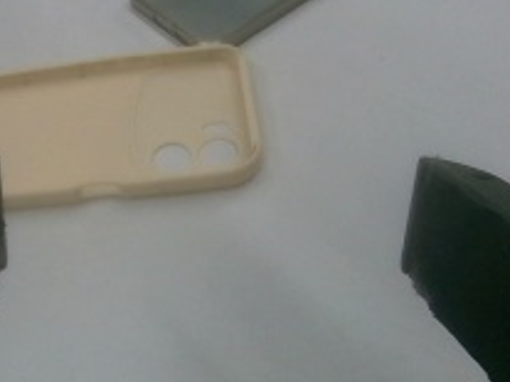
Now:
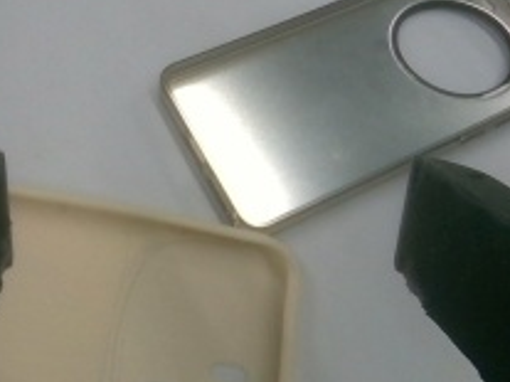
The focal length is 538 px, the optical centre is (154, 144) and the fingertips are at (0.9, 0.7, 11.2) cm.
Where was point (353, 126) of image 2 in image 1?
out of view
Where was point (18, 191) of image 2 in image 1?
[48, 70]
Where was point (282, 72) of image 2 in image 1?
out of view
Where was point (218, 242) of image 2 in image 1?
[190, 63]
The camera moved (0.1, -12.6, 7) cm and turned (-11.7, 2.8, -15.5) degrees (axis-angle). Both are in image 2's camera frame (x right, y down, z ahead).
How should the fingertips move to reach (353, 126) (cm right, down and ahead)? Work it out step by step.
Match in image 1: out of view, so can't triangulate
Estimated depth ≈ 21.6 cm
Right of the camera = (x - centre x) · depth / focal length = (353 - 154) · 21.6 / 538 = 8.0 cm
Down from the camera = (y - centre y) · depth / focal length = (126 - 144) · 21.6 / 538 = -0.7 cm
Offset = (right, down, depth) - fingertips = (8.0, -0.7, 21.6) - (0.9, 0.7, 11.2) = (7.1, -1.4, 10.4) cm
Between the fingers? no
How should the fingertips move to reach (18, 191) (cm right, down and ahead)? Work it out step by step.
Match in image 1: (48, 70)
Lens distortion: small
Without the rotation = (48, 70) rotated by (11.7, -2.8, 15.5) degrees = (55, -79)
Parallax in y = -79 - 191 = -270 px
Pixels from centre = -79 - 144 = -223 px
Depth = (focal length · move down - pixels from centre · move ahead) / parallax = (538 · (-12.6) - (-223) · 7) / (-270) = (-6778.8 - (-1561)) / (-270) = -5217.8 / (-270) = 19.3 cm
Right of the camera = (x - centre x) · depth / focal length = (18 - 154) · 19.3 / 538 = -4.9 cm
Down from the camera = (y - centre y) · depth / focal length = (191 - 144) · 19.3 / 538 = 1.7 cm
Offset = (right, down, depth) - fingertips = (-4.9, 1.7, 19.3) - (0.9, 0.7, 11.2) = (-5.8, 1.0, 8.1) cm
Between the fingers? no
